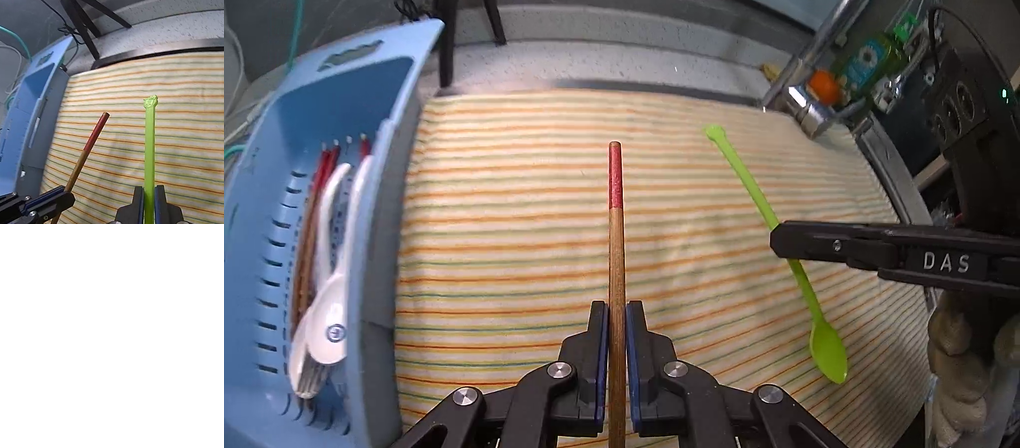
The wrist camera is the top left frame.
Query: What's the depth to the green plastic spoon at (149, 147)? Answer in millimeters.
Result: About 122 mm.
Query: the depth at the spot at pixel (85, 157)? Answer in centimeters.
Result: The depth is 18.0 cm.
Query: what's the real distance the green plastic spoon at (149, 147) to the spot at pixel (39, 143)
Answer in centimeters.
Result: Roughly 21.2 cm in a straight line.
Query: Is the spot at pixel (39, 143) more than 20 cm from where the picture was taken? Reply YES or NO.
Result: YES.
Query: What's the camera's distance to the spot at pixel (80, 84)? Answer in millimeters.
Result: I'd say 299 mm.
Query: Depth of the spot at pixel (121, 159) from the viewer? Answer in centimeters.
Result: Approximately 18.8 cm.
